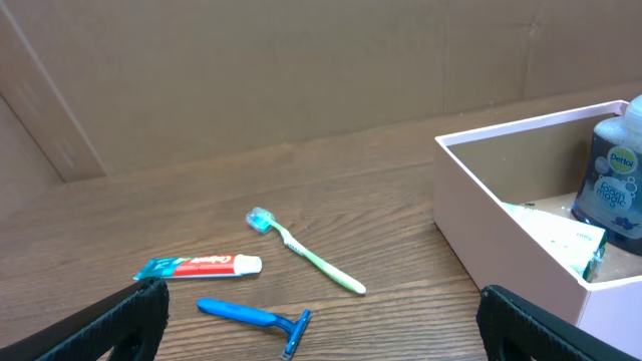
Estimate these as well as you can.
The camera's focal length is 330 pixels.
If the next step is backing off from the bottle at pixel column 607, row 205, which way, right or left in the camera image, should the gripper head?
left
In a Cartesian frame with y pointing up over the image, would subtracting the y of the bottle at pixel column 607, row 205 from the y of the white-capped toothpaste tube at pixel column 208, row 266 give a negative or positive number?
negative
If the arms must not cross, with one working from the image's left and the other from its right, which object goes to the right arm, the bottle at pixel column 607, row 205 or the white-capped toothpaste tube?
the bottle
